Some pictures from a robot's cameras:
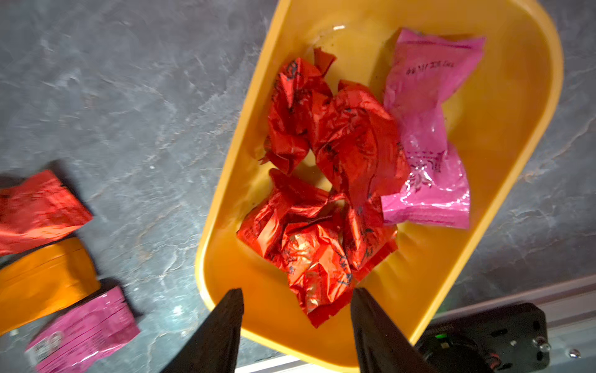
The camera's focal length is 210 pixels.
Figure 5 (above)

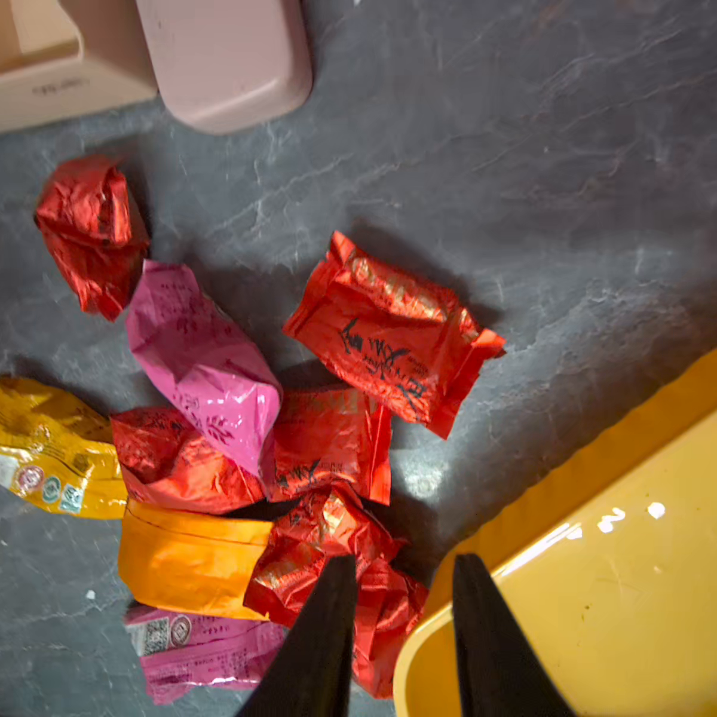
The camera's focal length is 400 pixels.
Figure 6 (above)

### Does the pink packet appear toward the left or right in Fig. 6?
left

